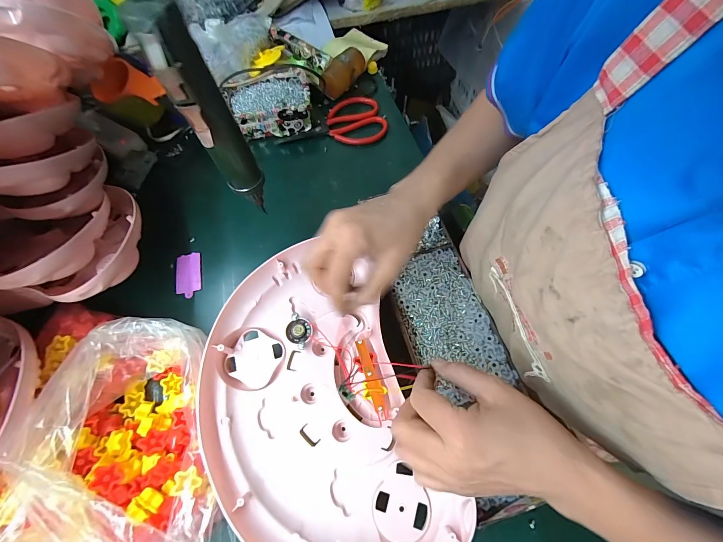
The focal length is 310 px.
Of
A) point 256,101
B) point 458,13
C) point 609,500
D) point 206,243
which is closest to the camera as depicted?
point 609,500

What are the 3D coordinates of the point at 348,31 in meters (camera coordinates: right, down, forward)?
(-0.027, -0.509, 0.658)

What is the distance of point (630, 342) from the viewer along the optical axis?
17.4cm

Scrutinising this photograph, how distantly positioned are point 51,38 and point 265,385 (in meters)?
0.448

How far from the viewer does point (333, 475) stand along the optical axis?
312 millimetres

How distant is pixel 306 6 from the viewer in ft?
2.027

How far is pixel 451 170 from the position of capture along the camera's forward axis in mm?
314

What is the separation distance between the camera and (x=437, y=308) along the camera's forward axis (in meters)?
0.377

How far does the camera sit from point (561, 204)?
0.206 metres

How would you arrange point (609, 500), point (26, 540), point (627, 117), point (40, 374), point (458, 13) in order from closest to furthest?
point (627, 117), point (609, 500), point (26, 540), point (40, 374), point (458, 13)

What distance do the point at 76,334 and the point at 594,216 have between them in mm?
529

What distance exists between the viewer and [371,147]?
54.2 centimetres

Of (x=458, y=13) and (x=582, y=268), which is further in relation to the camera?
(x=458, y=13)

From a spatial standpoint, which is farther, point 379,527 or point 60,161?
point 60,161

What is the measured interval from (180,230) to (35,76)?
22.1cm

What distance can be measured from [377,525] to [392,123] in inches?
22.70

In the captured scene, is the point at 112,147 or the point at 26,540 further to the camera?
the point at 112,147

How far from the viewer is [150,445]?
331 mm

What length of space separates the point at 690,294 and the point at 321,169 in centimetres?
46.9

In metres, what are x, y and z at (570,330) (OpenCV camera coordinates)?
(0.141, 0.040, 0.208)

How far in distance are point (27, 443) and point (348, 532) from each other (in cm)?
30.5

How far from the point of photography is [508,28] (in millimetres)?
765

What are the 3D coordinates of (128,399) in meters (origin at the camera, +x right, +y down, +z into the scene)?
(-0.278, 0.154, 0.370)
